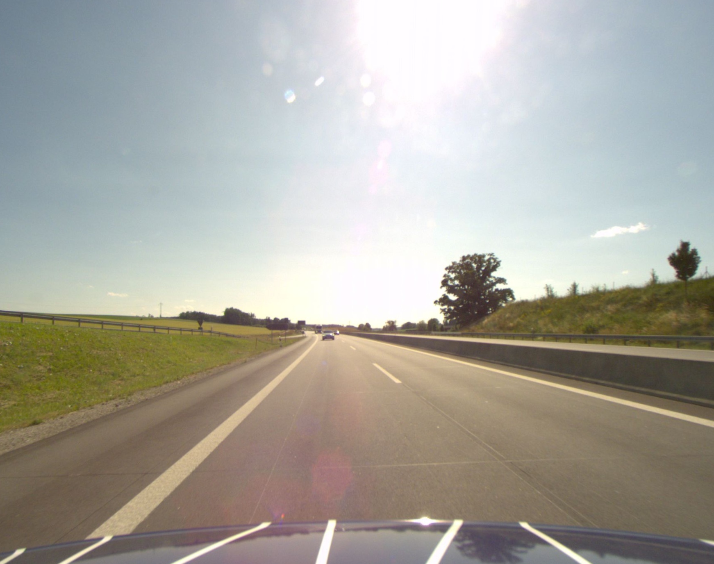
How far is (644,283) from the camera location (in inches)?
1595

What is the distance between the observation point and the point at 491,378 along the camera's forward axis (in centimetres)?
1153

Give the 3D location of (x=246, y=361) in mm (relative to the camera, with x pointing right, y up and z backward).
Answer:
(-6247, -4424, -19932)

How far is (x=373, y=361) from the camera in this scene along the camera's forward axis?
59.4 feet

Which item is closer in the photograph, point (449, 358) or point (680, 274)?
point (449, 358)

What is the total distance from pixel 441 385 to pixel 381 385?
5.46ft

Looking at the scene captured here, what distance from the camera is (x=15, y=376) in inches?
412

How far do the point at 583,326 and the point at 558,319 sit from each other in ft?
23.9

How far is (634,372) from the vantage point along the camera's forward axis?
27.5 ft

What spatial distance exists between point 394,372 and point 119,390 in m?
9.74

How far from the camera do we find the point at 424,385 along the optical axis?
10276mm

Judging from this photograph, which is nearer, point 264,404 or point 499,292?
point 264,404

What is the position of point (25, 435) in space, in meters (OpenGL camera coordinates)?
(-6.01, -2.73, -6.02)

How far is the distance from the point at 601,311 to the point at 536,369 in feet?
114

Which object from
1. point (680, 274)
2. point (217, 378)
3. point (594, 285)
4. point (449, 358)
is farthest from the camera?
point (594, 285)

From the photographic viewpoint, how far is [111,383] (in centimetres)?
1309

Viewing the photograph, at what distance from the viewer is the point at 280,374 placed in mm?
13883

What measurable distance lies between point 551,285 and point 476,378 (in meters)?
55.7

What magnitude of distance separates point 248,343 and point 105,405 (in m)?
35.9

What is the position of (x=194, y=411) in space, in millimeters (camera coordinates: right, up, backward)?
(-3558, -2783, -7537)

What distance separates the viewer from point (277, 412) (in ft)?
23.9

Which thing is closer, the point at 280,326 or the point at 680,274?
the point at 680,274

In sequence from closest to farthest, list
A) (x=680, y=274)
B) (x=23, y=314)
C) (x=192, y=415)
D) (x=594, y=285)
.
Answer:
(x=192, y=415) < (x=23, y=314) < (x=680, y=274) < (x=594, y=285)
